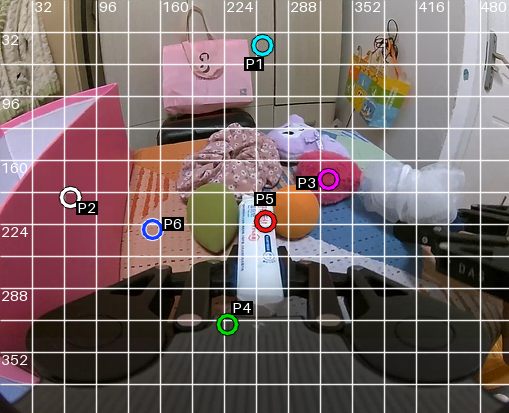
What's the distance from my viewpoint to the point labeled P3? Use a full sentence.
The estimated depth of the point labeled P3 from the camera is 202 mm.
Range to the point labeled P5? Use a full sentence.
The distance between the lens and the point labeled P5 is 139 mm.
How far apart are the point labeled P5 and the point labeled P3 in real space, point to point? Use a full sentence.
Taking depth into account, the point labeled P5 and the point labeled P3 are 90 mm apart.
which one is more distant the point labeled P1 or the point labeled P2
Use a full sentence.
Between the point labeled P1 and the point labeled P2, the object deeper in the scene is the point labeled P1.
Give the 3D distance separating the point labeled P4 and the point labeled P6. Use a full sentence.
As the crow flies, the point labeled P4 to the point labeled P6 is 160 mm.
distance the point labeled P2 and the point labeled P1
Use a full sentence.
Measured point to point, the point labeled P2 and the point labeled P1 are 979 mm apart.
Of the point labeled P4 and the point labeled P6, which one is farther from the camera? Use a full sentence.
Given the point labeled P6 and the point labeled P4, the farther one from the lens is the point labeled P6.
